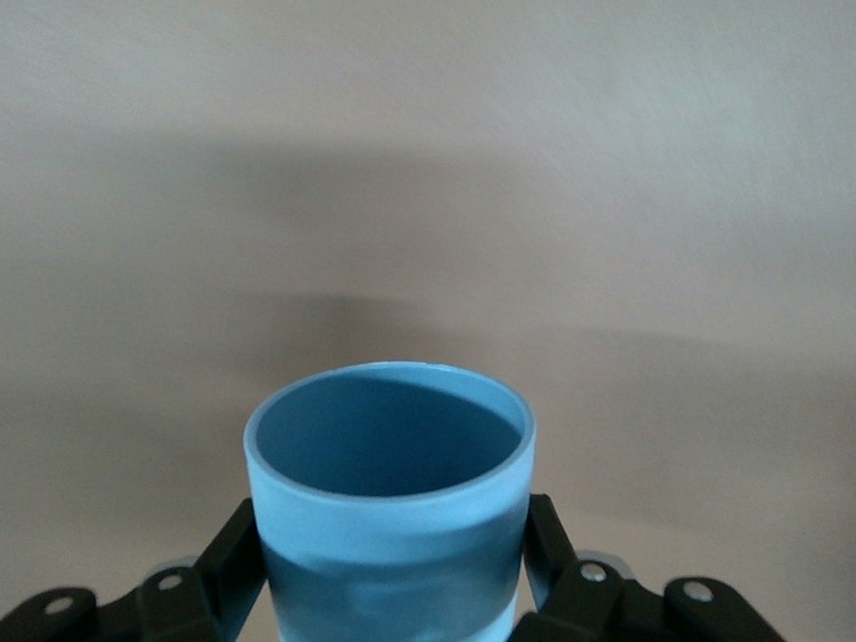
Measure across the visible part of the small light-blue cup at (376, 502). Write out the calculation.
Real span ~ 6.5 cm
Endpoints: (253, 502), (527, 502)
Span in the image = 527 - 253 = 274 px
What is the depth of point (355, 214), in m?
0.255
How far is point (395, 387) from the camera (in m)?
0.167
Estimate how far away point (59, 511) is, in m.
0.336
